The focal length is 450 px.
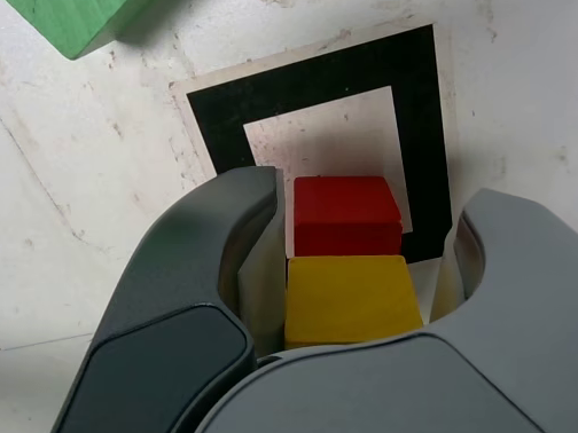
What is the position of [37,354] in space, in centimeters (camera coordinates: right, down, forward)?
(-14.5, 8.0, 24.8)

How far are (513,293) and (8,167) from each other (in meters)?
0.202

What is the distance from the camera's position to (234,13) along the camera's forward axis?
6.44 inches

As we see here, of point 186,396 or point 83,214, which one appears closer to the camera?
point 186,396

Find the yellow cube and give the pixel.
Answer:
(351, 299)

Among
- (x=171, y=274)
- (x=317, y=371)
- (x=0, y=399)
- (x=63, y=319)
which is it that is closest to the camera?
(x=317, y=371)

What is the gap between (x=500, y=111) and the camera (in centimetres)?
18.4

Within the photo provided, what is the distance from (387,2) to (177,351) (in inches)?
5.74

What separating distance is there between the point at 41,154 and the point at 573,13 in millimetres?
215

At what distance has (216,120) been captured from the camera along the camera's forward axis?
18.3cm

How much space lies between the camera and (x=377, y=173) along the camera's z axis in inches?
7.71

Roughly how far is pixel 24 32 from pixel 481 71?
0.174 m

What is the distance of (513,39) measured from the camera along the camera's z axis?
0.170 m

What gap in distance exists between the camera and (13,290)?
8.84 inches

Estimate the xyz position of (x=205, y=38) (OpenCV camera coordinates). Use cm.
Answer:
(-3.1, -6.7, 16.8)

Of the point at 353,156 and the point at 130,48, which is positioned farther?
the point at 353,156

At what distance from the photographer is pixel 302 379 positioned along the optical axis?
0.197 feet

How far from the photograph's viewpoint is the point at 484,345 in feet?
0.208
